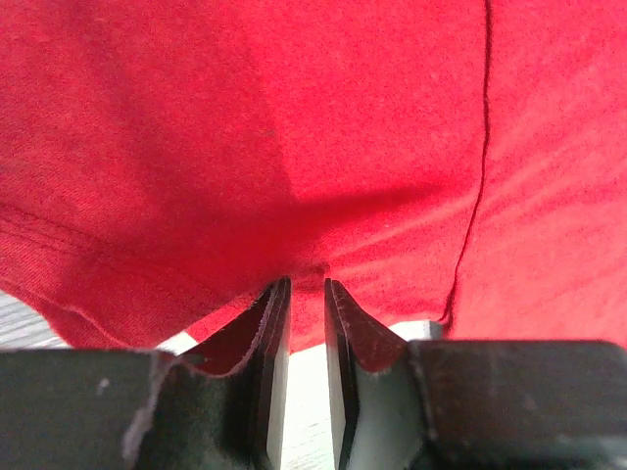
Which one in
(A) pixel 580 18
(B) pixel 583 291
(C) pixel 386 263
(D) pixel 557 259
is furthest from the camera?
(B) pixel 583 291

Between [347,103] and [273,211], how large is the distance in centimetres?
4.3

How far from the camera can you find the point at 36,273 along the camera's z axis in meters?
0.12

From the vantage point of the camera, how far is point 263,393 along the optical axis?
71 millimetres

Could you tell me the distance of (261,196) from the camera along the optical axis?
129 millimetres

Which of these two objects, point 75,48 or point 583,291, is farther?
point 583,291

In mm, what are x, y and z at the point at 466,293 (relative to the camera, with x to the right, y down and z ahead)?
(75, 28, 189)

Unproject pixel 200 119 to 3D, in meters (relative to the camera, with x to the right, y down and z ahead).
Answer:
(-0.033, -0.034, 0.110)

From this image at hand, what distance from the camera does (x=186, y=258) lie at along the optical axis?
13.5cm

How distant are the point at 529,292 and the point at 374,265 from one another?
0.10 meters

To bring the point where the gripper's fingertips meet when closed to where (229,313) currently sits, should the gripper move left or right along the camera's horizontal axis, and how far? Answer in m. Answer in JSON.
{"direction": "left", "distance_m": 0.030}

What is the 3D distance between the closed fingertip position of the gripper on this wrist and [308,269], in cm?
0.6

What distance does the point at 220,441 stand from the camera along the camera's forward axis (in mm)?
53

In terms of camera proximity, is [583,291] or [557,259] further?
[583,291]

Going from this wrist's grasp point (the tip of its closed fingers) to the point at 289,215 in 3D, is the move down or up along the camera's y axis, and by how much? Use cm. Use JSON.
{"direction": "up", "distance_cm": 2.6}

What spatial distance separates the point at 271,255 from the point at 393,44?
8.0 cm

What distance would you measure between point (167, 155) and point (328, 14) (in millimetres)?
60

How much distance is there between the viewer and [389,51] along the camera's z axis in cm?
11.2

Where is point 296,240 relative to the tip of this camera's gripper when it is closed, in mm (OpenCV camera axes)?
(-3, -17, -8)

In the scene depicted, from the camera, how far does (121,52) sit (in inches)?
3.64

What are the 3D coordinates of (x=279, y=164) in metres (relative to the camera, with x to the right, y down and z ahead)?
(-0.011, -0.023, 0.124)

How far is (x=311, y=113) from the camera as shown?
0.388 ft

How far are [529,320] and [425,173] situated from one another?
0.443ft

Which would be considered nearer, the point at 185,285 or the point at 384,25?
the point at 384,25

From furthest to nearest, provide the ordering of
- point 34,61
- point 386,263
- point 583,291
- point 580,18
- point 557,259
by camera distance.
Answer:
point 583,291, point 557,259, point 386,263, point 580,18, point 34,61

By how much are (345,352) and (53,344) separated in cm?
11.4

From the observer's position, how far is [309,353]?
18.4 cm
